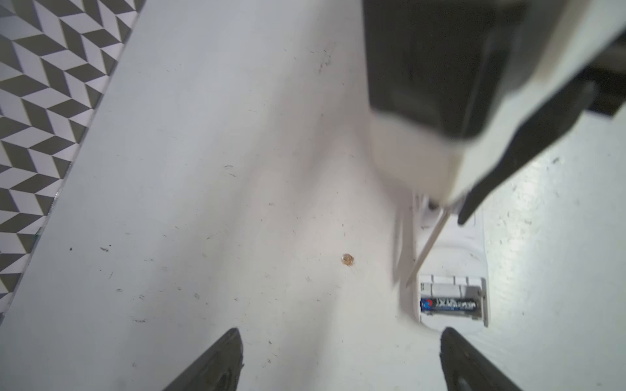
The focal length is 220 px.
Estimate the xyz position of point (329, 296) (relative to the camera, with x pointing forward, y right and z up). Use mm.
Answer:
(205, -7, -73)

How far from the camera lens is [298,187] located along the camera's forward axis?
226mm

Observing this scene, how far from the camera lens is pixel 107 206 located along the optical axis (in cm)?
26.7

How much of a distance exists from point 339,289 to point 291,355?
0.073m

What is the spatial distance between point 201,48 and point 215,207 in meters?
0.200

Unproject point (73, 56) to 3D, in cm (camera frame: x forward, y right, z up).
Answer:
(27.8, -33.1, 18.5)

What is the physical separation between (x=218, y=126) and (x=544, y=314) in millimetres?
357

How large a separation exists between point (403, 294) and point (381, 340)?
0.137 feet

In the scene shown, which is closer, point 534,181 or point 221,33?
point 534,181

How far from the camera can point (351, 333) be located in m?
0.197

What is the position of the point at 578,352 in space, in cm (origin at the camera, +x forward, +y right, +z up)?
(16.8, 18.7, -10.0)

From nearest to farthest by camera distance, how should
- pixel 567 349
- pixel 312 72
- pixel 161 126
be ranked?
pixel 567 349 < pixel 312 72 < pixel 161 126

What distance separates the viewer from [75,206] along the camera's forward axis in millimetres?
276

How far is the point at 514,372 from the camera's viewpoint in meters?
0.173

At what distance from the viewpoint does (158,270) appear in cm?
24.1

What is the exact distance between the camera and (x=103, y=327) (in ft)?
0.795

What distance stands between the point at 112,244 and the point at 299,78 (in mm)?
284

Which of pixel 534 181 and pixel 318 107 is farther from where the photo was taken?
pixel 318 107

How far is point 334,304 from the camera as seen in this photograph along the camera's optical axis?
0.666 feet

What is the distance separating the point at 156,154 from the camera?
26.6 cm

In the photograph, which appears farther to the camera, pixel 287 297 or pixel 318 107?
pixel 318 107

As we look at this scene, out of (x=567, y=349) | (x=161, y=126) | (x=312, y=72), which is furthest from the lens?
(x=161, y=126)

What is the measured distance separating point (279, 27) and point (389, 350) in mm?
346
